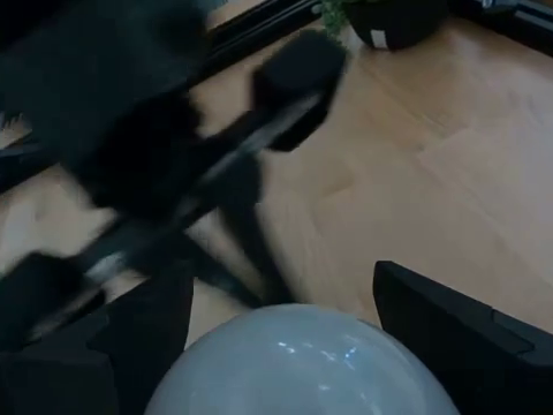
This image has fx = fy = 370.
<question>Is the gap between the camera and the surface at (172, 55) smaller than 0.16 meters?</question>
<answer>Yes.</answer>
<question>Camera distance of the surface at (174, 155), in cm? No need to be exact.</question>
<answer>14 centimeters.</answer>
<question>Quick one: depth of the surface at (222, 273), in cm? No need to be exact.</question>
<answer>14 centimeters.</answer>
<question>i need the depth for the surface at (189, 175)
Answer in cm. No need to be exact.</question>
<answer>14 centimeters.</answer>
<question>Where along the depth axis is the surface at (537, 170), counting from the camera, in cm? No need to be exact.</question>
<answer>24 centimeters.</answer>
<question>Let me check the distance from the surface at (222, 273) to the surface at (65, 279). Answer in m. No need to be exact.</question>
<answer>0.06 meters.</answer>
